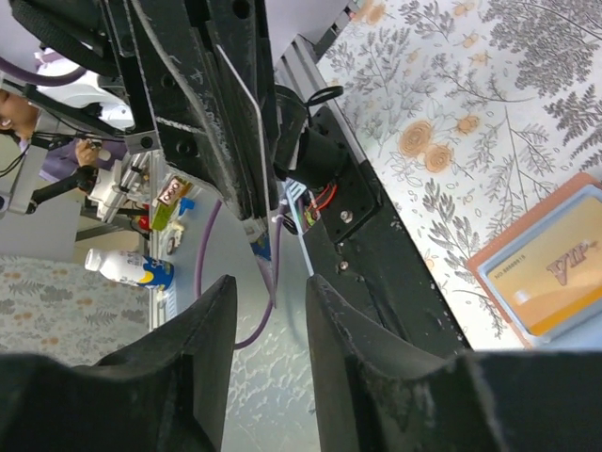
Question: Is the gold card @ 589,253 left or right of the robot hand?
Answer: right

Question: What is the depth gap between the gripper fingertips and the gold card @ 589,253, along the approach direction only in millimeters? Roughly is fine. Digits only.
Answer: 72

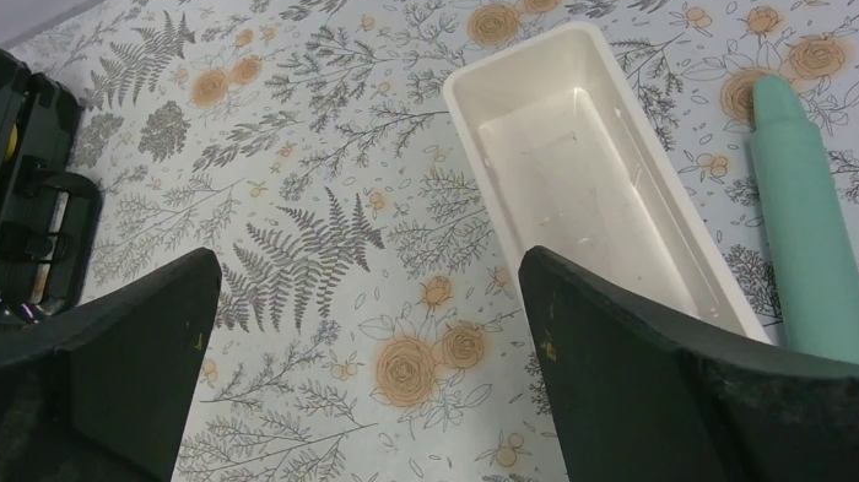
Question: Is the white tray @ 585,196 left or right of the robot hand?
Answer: right

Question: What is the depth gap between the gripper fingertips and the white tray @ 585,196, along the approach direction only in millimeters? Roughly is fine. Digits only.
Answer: 133

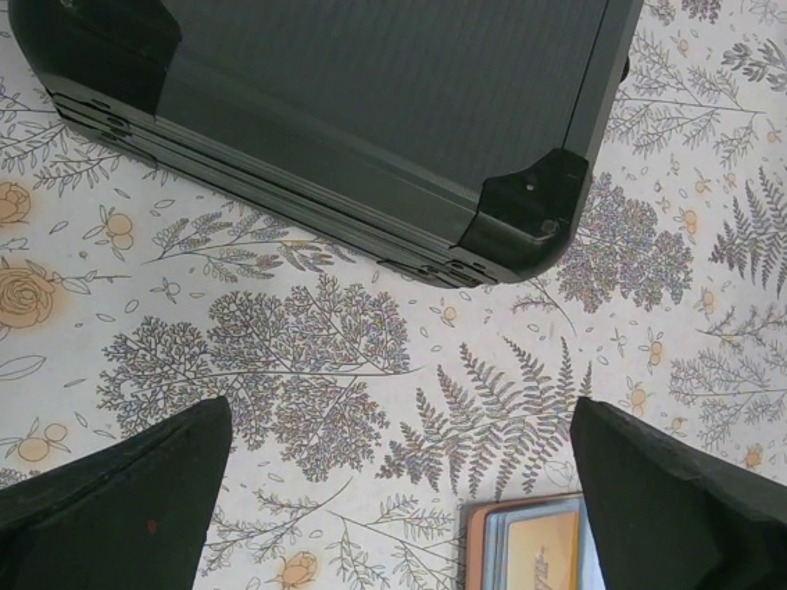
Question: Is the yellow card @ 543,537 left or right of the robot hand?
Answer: right

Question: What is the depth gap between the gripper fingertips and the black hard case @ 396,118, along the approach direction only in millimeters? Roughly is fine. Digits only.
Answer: 112

